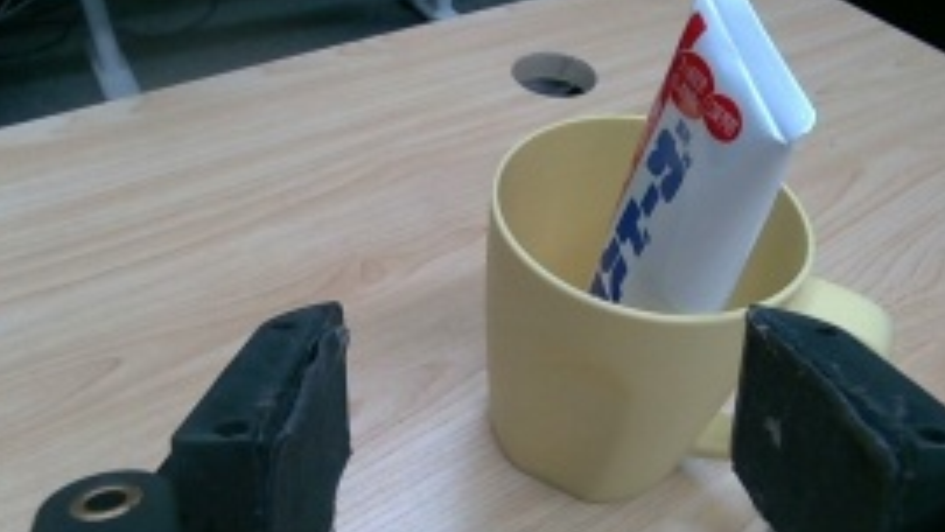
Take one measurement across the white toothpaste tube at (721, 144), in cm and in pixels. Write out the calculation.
True span ≈ 6.6 cm
Endpoints: (659, 311), (765, 29)
Span in the image = sqrt((765 - 659)^2 + (311 - 29)^2) = 301 px
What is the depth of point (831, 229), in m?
0.36
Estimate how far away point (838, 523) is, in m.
0.08
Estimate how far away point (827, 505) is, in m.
0.08
